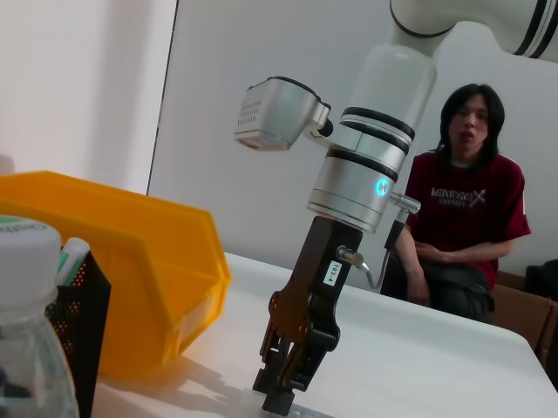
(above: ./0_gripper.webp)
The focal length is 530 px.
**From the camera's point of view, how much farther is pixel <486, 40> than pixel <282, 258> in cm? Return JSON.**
{"answer_cm": 166.4}

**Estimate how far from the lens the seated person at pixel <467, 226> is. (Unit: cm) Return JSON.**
{"answer_cm": 211.9}

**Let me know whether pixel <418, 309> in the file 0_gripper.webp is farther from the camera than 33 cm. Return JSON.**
{"answer": true}

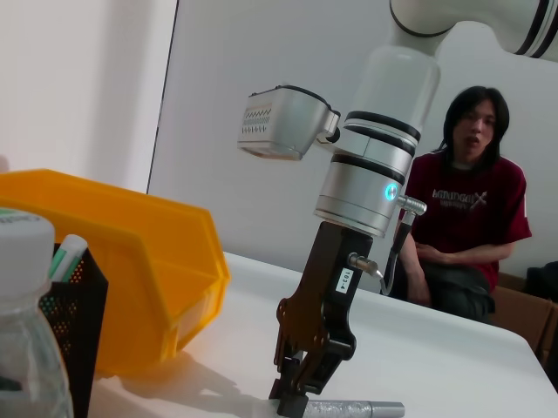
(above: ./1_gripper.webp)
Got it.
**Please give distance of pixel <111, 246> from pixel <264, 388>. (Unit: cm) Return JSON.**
{"answer_cm": 17.8}

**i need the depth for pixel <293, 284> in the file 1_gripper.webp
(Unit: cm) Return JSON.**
{"answer_cm": 73.6}

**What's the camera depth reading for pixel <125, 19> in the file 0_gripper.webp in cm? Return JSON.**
{"answer_cm": 71.0}

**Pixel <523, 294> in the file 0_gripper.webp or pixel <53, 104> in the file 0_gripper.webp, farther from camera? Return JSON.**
{"answer": "pixel <523, 294> in the file 0_gripper.webp"}

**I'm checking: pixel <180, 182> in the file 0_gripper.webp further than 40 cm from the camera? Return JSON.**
{"answer": true}

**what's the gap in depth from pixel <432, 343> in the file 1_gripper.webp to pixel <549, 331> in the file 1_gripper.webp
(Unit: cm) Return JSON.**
{"answer_cm": 176.7}

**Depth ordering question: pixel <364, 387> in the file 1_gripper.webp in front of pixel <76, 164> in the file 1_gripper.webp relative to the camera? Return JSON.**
{"answer": true}

